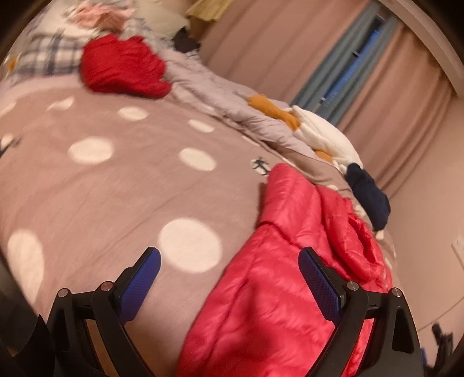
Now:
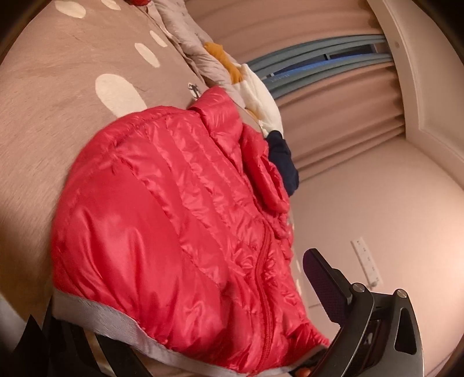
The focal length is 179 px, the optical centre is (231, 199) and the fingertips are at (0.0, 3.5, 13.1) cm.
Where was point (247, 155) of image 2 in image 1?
[333, 239]
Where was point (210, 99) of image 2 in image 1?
[278, 195]
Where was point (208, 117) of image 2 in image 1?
[283, 225]
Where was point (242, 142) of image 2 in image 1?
[324, 223]
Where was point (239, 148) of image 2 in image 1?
[324, 231]
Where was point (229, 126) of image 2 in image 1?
[306, 214]
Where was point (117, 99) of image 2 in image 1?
[187, 251]
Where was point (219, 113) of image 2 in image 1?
[292, 207]
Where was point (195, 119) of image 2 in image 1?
[273, 234]
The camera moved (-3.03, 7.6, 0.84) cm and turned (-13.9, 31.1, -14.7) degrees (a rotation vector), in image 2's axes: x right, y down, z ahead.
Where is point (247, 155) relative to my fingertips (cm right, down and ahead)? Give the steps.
Same point in image 1: (333, 239)
Lens distortion: too large to triangulate
Estimated depth ≈ 28.4 cm
Right of the camera = (x − centre x) × depth ÷ focal length = (247 − 231) × 28.4 ÷ 179 = 2.5 cm
Down from the camera = (y − centre y) × depth ÷ focal length = (155 − 199) × 28.4 ÷ 179 = -7.0 cm
From the fingertips = (right, down, depth) − fingertips = (2.5, -7.0, 28.4) − (0.0, 3.5, 13.1) = (2.5, -10.5, 15.3) cm
Would the fingertips close on that exact spot? no
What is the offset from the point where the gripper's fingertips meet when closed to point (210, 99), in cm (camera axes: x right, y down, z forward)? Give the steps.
Same point in image 1: (278, 195)
Lens distortion: too large to triangulate
Estimated depth ≈ 23.5 cm
Right of the camera ≈ -3.1 cm
Down from the camera ≈ -14.8 cm
From the fingertips = (right, down, depth) − fingertips = (-3.1, -14.8, 23.5) − (0.0, 3.5, 13.1) = (-3.1, -18.3, 10.4) cm
Would the fingertips close on that exact spot? no
